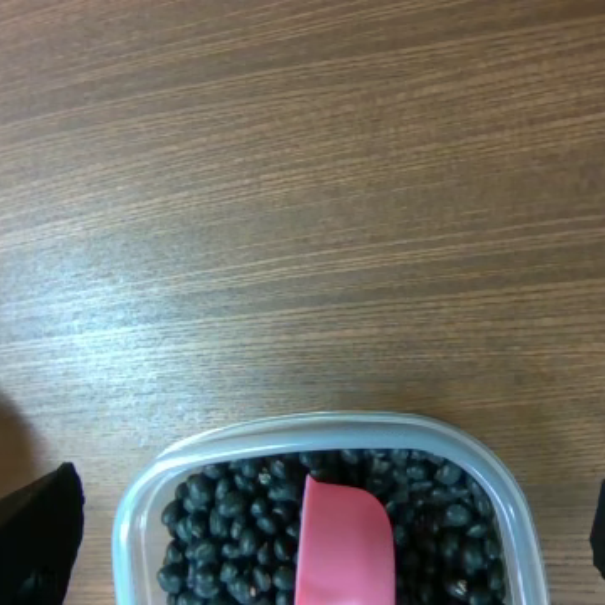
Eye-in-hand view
The left-right offset of the bowl near x=325, y=429 with respect to the end effector is 0.9 centimetres to the left.
Counting only the direction the gripper points, the bowl near x=325, y=429 is ahead of the jaw tips by 8.9 centimetres.
Moving straight along its axis, the tool tip reaches the level of the scoop near x=347, y=536 after 7.0 centimetres.
In the gripper's frame, the scoop near x=347, y=536 sits relative to its pointing line, up or down, at 8.6 centimetres down.
